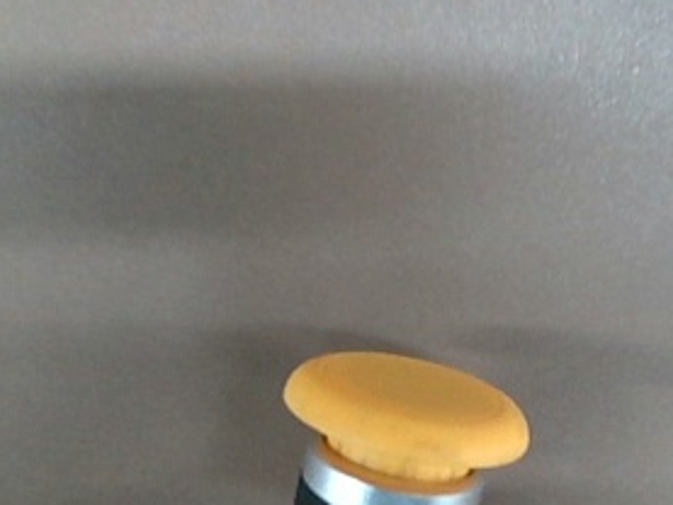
[request] What's the depth to pixel (x=338, y=282)? I need it in cm.
[reply] ~18 centimeters
[request] How far does the camera sit from pixel (x=664, y=292)? I need it in cm.
[reply] ~18 centimeters
[request] Which is closest to the camera between pixel (x=146, y=299) and pixel (x=397, y=387)?
[reply] pixel (x=397, y=387)
[request] Range to pixel (x=574, y=217)? I need it in cm.
[reply] ~18 centimeters
[request] Which is further off, pixel (x=533, y=146) or pixel (x=348, y=382)?
[reply] pixel (x=533, y=146)
